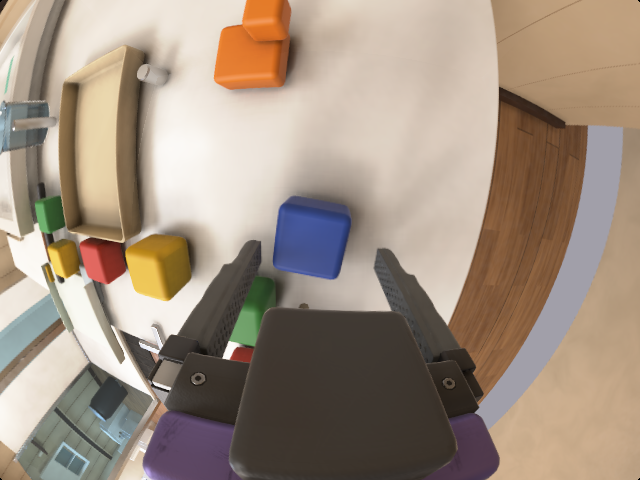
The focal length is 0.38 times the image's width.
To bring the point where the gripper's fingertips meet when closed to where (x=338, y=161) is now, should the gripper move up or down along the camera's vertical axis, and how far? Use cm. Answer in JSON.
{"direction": "up", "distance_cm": 7.1}

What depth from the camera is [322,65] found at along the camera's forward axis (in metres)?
0.152

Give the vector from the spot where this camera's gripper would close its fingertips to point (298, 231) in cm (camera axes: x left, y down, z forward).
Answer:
(1.3, -1.6, -1.1)

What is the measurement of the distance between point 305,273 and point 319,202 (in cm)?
5.3

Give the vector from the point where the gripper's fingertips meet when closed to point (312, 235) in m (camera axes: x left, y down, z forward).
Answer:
(0.004, -0.014, -0.011)

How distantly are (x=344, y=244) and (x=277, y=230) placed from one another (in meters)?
0.046

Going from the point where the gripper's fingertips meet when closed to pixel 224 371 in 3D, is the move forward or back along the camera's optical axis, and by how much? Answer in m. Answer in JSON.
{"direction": "back", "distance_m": 0.115}

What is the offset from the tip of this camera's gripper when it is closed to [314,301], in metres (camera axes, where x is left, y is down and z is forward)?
(0.004, 0.048, 0.054)

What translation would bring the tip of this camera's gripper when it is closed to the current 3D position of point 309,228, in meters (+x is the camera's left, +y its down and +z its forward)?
(0.006, -0.018, -0.012)

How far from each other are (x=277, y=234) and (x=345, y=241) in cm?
4.6

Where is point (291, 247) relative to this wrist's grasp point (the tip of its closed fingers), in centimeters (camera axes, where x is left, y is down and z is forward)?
(1.9, -0.6, -0.7)

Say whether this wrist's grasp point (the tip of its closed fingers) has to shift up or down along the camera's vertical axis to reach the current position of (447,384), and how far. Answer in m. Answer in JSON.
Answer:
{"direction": "down", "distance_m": 0.029}

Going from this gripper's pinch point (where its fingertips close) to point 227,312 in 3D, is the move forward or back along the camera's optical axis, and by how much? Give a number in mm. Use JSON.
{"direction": "back", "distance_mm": 73}

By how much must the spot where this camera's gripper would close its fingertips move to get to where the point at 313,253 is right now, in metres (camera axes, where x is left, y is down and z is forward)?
(0.004, -0.002, -0.006)

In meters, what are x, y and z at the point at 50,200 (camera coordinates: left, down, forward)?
(0.385, -0.056, 0.182)

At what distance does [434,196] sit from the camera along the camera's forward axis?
0.594 feet

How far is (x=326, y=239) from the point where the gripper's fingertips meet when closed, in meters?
0.016

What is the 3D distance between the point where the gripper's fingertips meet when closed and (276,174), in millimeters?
73

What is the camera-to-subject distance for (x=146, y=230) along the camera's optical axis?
21.1 cm

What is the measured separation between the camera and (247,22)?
0.311 feet
